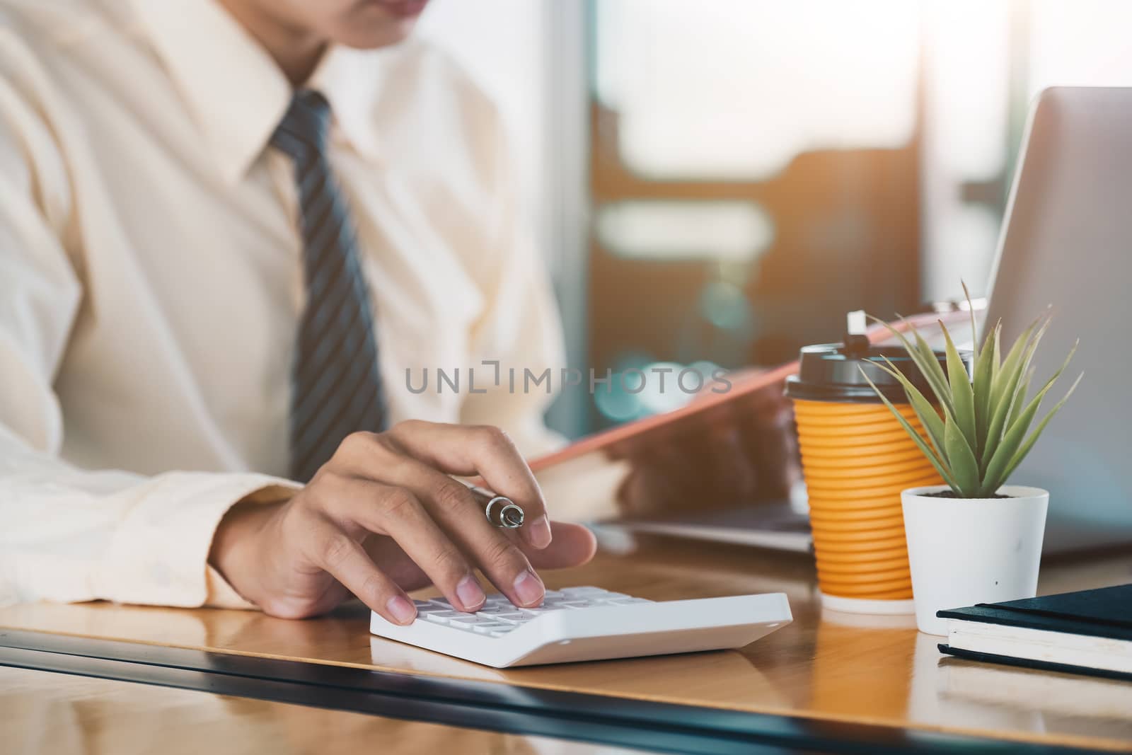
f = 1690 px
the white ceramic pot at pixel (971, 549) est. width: 64 millimetres
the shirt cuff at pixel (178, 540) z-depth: 787 millimetres
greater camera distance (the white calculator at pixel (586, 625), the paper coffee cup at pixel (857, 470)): the paper coffee cup
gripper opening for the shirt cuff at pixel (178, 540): 70 millimetres
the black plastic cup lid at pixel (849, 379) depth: 743 millimetres
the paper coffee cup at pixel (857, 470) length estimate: 117 millimetres
